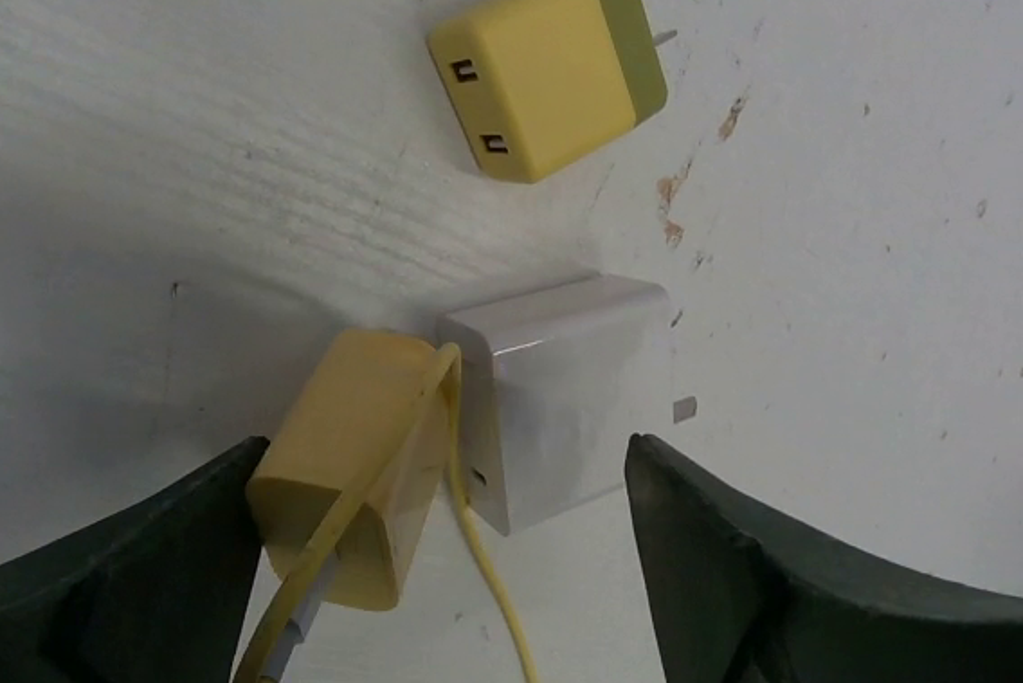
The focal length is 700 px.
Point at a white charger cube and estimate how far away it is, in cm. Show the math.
Pixel: (561, 404)
Edges: (547, 289), (592, 499)
Span in pixels = sqrt((592 - 547)**2 + (499 - 289)**2) = 215 px
Physical span ~ 5.6 cm
Depth = focal length * physical span / span in pixels = 700 * 5.6 / 215 = 18.2 cm
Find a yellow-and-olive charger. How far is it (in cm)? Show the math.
Pixel: (548, 62)
Edges: (458, 116), (648, 21)
Span in pixels = sqrt((648 - 458)**2 + (116 - 21)**2) = 212 px
Physical span ~ 5.0 cm
Depth = focal length * physical span / span in pixels = 700 * 5.0 / 212 = 16.5 cm
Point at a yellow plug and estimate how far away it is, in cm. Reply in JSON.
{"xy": [353, 467], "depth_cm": 12.2}
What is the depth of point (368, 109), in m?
0.163
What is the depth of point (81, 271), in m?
0.141
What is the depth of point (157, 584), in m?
0.093
